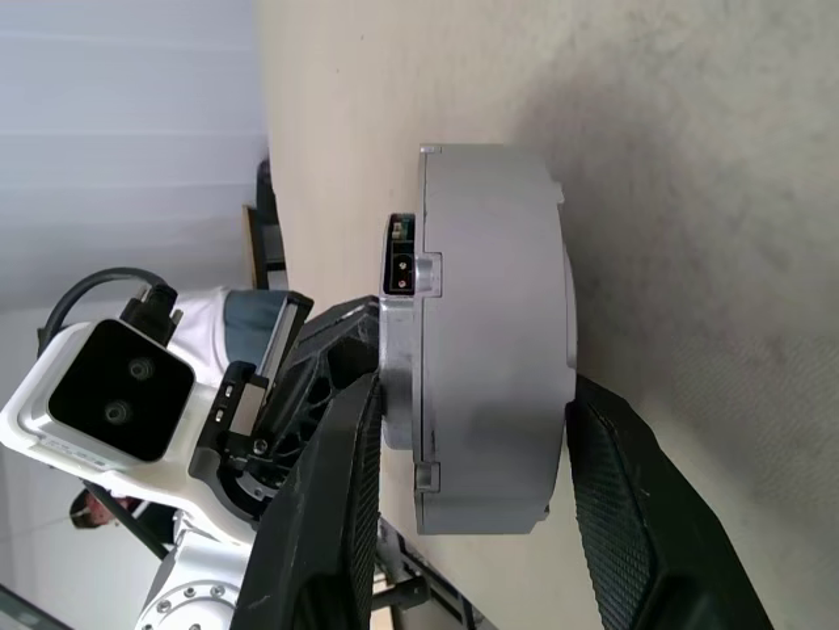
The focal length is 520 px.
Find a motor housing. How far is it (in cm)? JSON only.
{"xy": [492, 336], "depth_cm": 8.1}
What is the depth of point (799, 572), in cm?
8.6
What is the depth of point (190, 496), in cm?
17.0
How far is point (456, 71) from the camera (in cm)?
18.0
